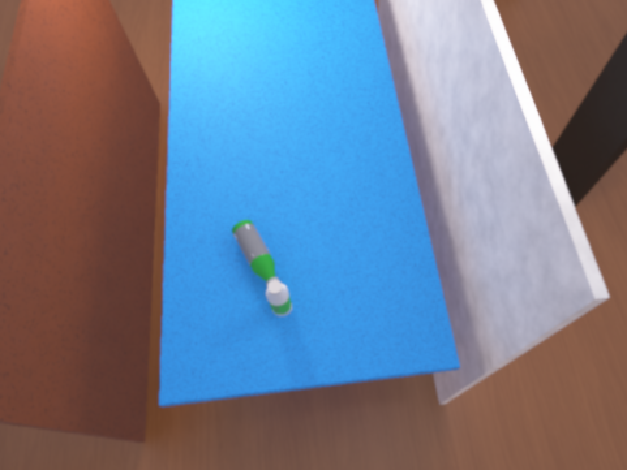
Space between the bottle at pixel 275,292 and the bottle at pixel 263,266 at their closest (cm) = 2
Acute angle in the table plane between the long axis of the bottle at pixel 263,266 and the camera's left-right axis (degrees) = 62
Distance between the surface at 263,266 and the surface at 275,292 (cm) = 13
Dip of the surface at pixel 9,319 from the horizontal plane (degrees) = 90
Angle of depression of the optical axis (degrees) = 61
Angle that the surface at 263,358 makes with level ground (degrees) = 0
